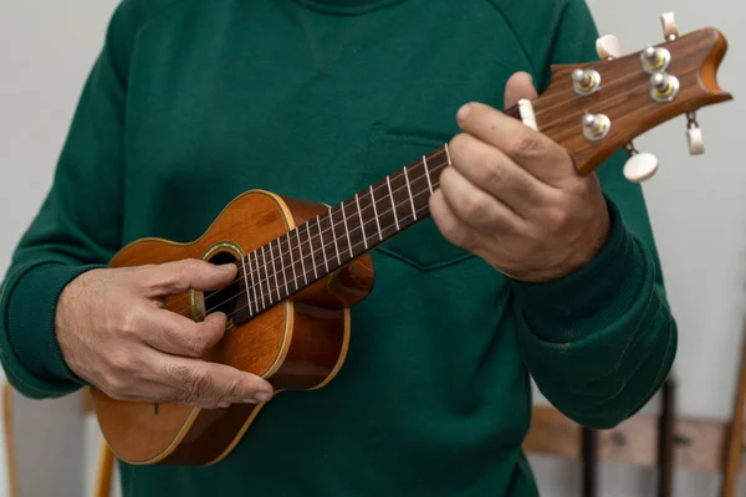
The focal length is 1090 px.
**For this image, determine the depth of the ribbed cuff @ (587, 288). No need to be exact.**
70 centimetres

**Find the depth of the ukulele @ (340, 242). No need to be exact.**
77 centimetres

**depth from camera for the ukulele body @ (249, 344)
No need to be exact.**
84 centimetres

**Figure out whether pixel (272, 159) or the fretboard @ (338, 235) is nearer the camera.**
the fretboard @ (338, 235)

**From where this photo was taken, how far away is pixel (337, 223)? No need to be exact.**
77 centimetres

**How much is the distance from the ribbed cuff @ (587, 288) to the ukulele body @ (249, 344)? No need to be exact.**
27 centimetres

